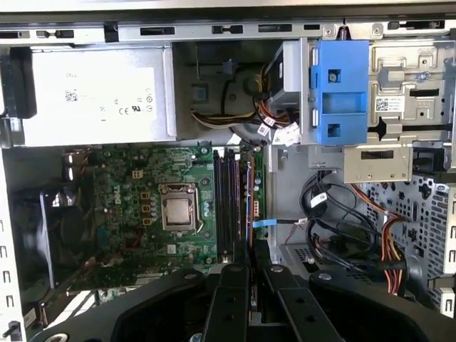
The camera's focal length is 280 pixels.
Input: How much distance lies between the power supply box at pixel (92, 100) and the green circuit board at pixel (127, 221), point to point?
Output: roughly 20.8 centimeters
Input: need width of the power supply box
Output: About 7.6 centimeters.
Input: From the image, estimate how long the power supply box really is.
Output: Estimated 11.4 centimeters.
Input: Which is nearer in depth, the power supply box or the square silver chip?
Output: Looks like the power supply box.
